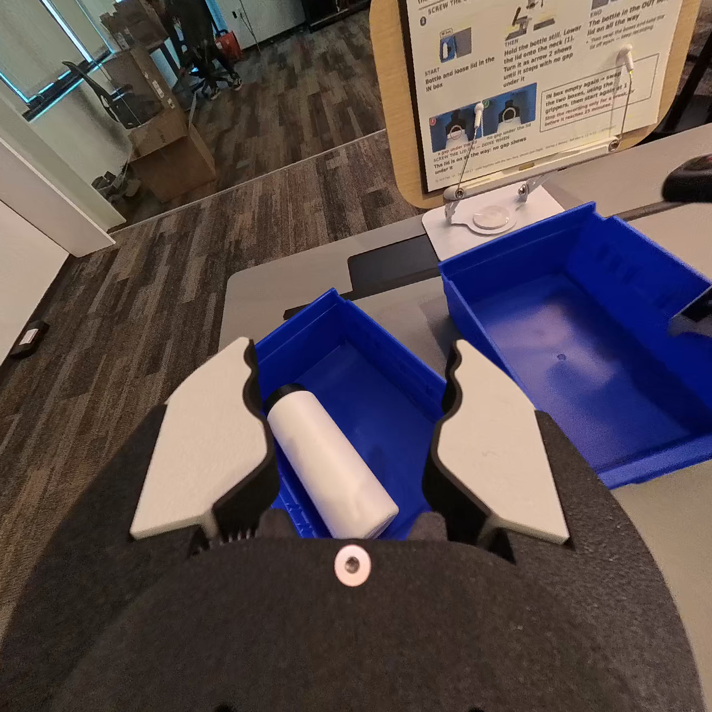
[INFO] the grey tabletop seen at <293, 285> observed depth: 60.1 cm
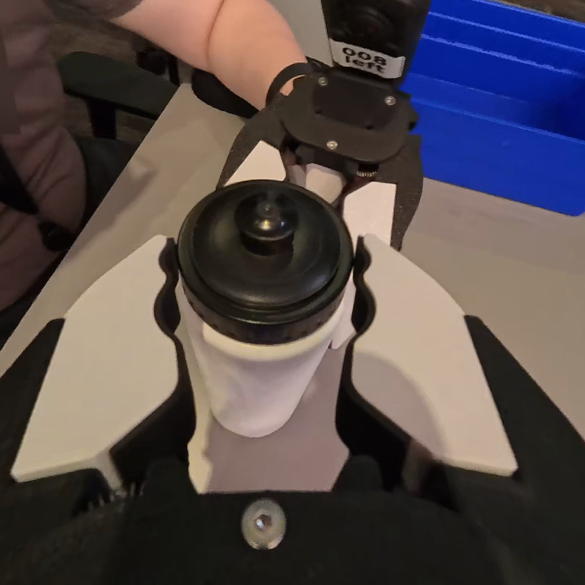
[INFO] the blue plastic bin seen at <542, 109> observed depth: 52.4 cm
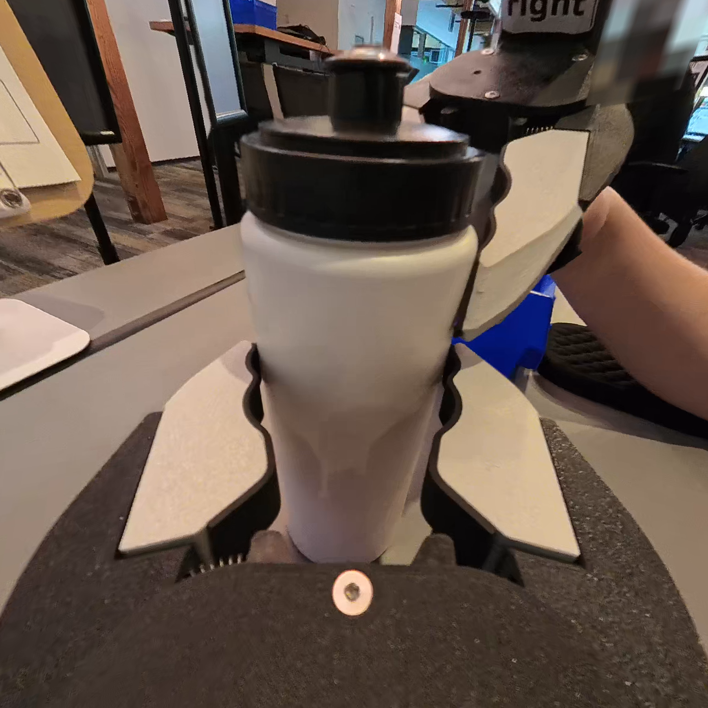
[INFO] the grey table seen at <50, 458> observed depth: 22.9 cm
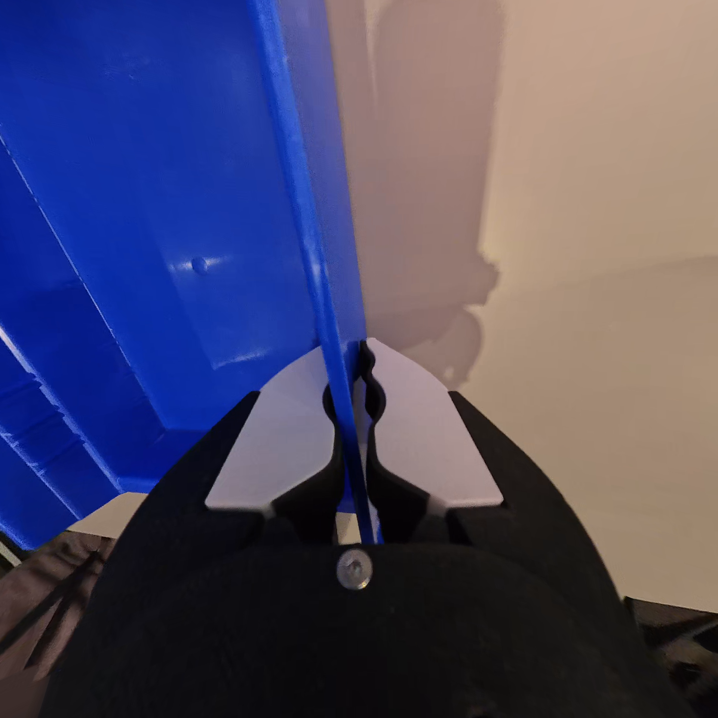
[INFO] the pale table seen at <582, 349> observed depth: 16.2 cm
